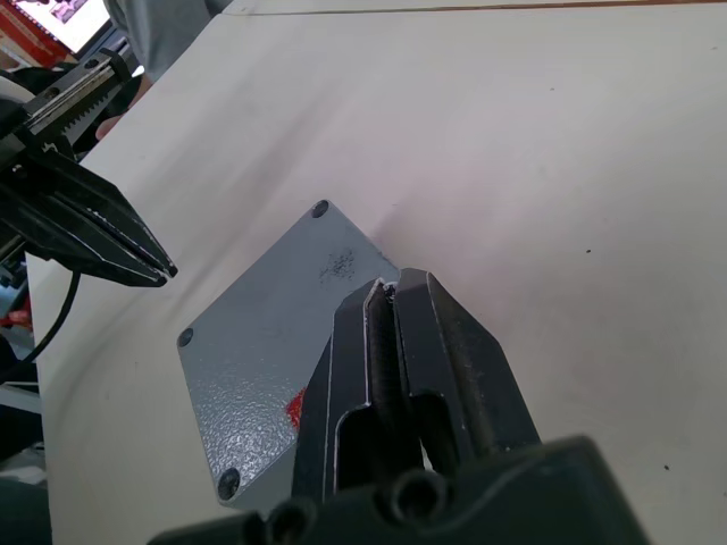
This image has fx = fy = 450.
The spot at pixel x=568, y=166 has a depth from the camera of six inches.
Looking through the camera, the spot at pixel x=327, y=240 is about six inches away.
Along the camera's viewing axis, the spot at pixel x=600, y=273 is five inches out.
Comparing the spot at pixel x=616, y=523 with the spot at pixel x=225, y=334, the object at greater depth is the spot at pixel x=225, y=334.
The depth of the spot at pixel x=653, y=511 is four inches.
